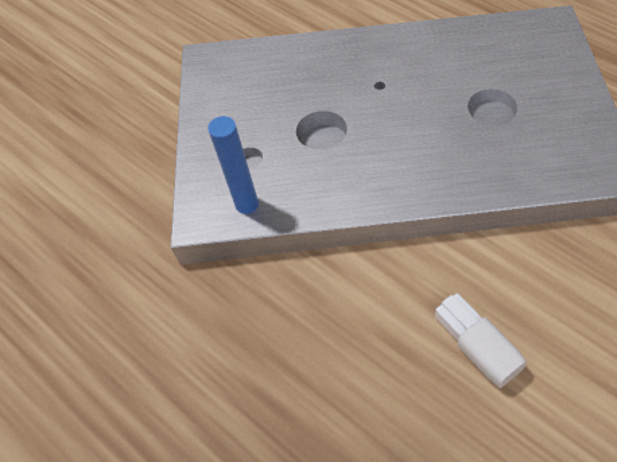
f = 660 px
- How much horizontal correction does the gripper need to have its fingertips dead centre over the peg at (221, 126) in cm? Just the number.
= 15.4
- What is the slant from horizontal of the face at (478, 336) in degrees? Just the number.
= 1
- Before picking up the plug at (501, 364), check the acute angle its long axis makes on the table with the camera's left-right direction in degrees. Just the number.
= 55
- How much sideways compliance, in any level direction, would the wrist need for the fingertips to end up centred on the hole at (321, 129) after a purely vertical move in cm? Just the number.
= 19.0
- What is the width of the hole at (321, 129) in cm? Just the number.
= 2.4
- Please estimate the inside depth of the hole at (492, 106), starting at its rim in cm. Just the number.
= 0.8
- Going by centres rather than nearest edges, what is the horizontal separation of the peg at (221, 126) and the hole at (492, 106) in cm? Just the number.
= 12.4
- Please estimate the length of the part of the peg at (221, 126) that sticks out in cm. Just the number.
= 5.0
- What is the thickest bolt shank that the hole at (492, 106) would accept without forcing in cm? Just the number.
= 2.3
